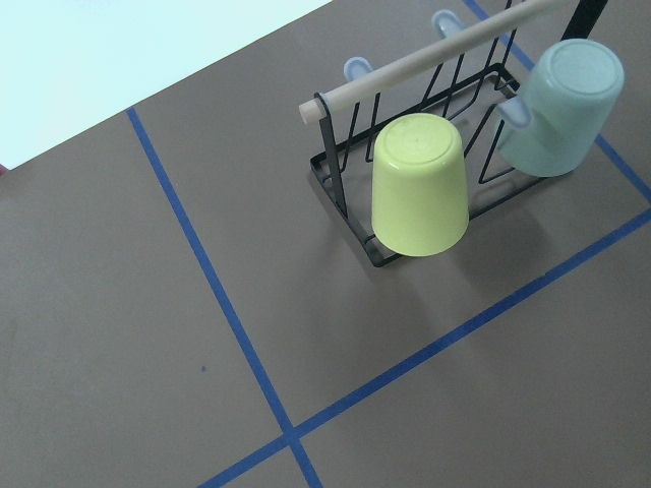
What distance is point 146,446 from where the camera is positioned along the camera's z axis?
42.4cm

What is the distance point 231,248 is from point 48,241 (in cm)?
20.1

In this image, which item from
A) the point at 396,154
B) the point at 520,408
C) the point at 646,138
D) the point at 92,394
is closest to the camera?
the point at 396,154

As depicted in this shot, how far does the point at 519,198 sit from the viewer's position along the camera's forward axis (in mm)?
468

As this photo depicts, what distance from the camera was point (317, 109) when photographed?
313 mm

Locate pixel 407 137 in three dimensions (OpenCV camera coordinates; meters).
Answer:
(0.055, -0.072, 0.315)

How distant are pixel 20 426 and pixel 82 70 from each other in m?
0.51

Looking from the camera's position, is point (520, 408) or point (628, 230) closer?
point (520, 408)

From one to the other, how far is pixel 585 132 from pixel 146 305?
16.33 inches

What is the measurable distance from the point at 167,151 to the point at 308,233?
0.19 metres

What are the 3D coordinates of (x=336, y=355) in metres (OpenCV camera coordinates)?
(0.010, 0.101, 0.435)

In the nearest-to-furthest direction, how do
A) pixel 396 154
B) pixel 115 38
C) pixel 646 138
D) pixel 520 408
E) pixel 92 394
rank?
pixel 396 154 < pixel 520 408 < pixel 92 394 < pixel 646 138 < pixel 115 38

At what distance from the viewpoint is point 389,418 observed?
0.41 metres

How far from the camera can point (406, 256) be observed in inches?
18.03

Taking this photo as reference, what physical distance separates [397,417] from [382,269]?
0.13 meters

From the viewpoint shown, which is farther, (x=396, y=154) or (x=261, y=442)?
(x=261, y=442)

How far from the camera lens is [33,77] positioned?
2.305 ft

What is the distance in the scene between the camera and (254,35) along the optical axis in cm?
69.5

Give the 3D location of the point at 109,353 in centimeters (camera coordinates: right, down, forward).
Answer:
(-20.8, 10.3, 45.5)

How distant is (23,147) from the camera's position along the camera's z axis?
652 millimetres

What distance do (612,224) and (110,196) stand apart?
51.3 centimetres

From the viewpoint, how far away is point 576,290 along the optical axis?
43.4 centimetres

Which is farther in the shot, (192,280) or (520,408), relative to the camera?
(192,280)
